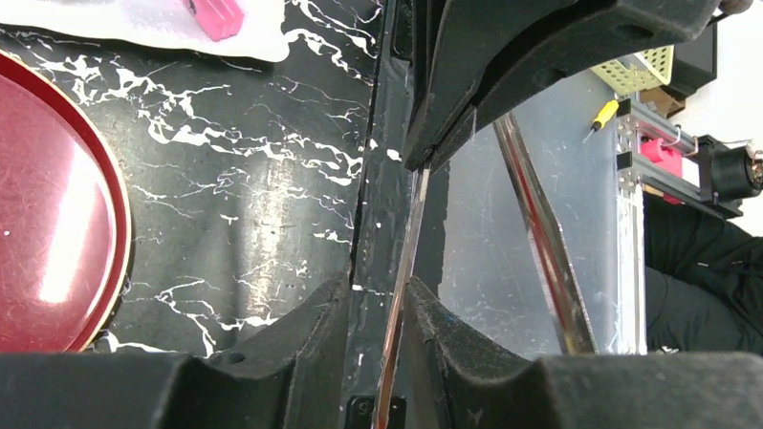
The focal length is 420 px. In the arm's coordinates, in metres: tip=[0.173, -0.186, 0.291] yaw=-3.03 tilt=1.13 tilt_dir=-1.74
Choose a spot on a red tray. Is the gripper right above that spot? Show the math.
Red tray: pixel (57, 225)
Where the gripper would land: (224, 296)
Error right in the image ≈ -0.132 m
Error up in the image ≈ 0.054 m
Image right, in the arm's axes = (cos(yaw), sin(yaw)) = (cos(-3.03), sin(-3.03)) = (-0.994, -0.111)
Image up, in the arm's axes = (-sin(yaw), cos(yaw)) = (0.111, -0.994)
Move = error right · image right + error up · image up = -0.132 · (-0.994, -0.111) + 0.054 · (0.111, -0.994) = (0.137, -0.039) m
Target = tip + move = (0.173, -0.186) + (0.137, -0.039) = (0.310, -0.225) m
Distance to move = √(0.137² + (-0.039)²) = 0.142 m
Lined up (within 0.02 m)? 0.142 ≥ 0.02, so no
